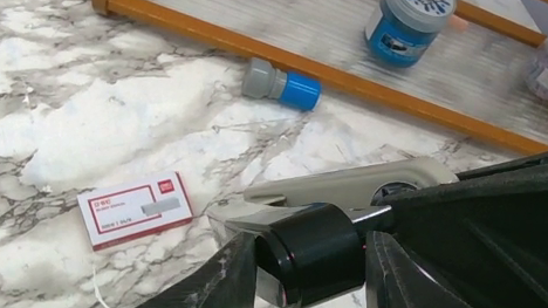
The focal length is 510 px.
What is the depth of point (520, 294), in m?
0.141
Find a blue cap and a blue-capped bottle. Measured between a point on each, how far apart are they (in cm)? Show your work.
Blue cap: at (301, 93), depth: about 43.8 cm
Blue-capped bottle: at (415, 11), depth: about 44.9 cm
Gap in the image plane: about 12.5 cm
Depth gap = 44.9 - 43.8 = 1.1 cm
Distance = sqrt(gap in the image plane^2 + depth gap^2) = sqrt(12.5^2 + 1.1^2) = 12.5 cm
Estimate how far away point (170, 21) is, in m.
0.420
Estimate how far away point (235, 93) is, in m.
0.442
